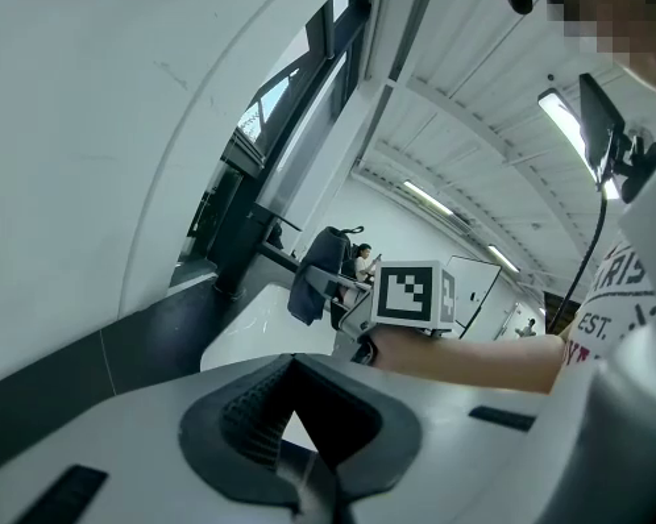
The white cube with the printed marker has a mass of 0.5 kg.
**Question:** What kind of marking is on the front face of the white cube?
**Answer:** It has a black-and-white square marker pattern, like a fiducial tag.

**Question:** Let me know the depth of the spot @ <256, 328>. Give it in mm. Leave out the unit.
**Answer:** 338

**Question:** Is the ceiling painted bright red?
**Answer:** No, the ceiling is white.

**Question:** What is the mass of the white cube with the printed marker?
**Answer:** 0.5 kg

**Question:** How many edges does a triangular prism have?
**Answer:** Nine edges

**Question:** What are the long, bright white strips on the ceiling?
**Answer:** They are ceiling lights.

